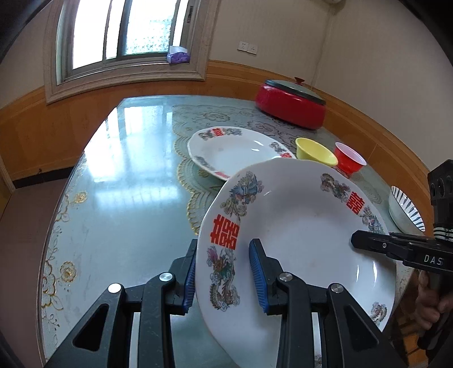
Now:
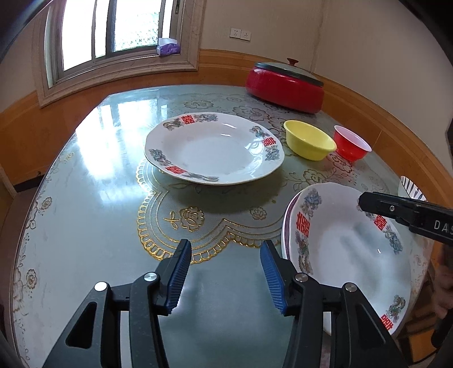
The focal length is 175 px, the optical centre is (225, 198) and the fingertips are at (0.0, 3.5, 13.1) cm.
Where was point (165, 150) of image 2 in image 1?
[205, 157]
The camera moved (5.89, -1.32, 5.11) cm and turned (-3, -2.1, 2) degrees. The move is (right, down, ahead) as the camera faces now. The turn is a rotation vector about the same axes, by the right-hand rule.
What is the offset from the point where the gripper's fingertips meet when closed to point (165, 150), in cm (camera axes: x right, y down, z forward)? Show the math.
Match in image 1: (205, 157)
Lens distortion: too large to triangulate
Depth ≈ 22.7 cm
Right of the camera ≈ -8.4 cm
Down from the camera ≈ -6.6 cm
From the fingertips = (right, down, depth) - fingertips = (-8.4, -6.6, 22.7) - (0.0, 3.5, 13.1) = (-8.4, -10.1, 9.6) cm
If I closed now, would that point be between the fingertips? no
